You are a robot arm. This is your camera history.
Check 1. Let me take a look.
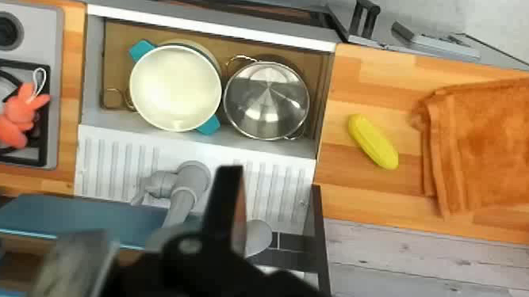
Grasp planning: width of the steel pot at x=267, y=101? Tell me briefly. The steel pot at x=267, y=101: about 12.4 cm.
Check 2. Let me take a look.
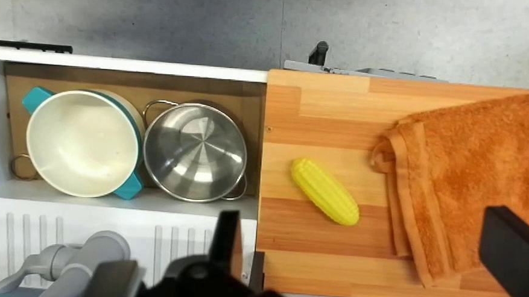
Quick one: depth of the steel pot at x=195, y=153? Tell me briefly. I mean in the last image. Close to 53.7 cm.
